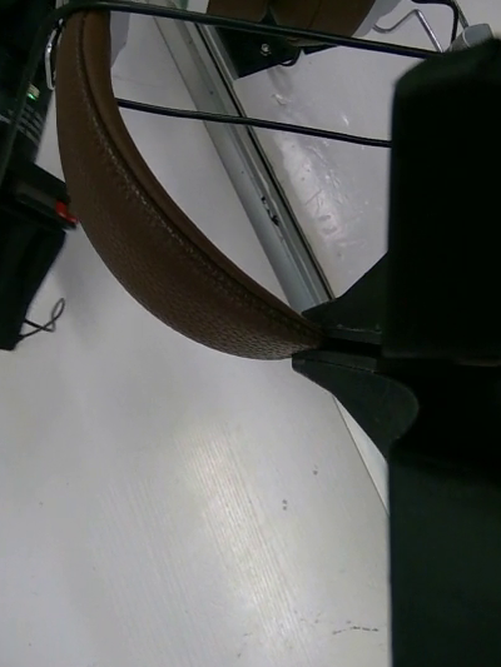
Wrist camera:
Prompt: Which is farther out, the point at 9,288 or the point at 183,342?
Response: The point at 183,342

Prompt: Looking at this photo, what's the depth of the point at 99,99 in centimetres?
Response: 11.3 cm

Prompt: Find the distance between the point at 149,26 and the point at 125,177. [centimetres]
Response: 52.6 cm

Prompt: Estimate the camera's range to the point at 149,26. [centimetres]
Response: 53.1 cm

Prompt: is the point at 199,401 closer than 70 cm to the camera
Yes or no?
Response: Yes

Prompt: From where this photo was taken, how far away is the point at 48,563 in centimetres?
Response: 44.3 cm

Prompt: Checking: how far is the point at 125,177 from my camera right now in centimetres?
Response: 11.1 cm

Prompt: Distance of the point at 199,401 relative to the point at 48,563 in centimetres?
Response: 19.6 cm

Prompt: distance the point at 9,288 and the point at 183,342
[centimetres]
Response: 21.0 cm

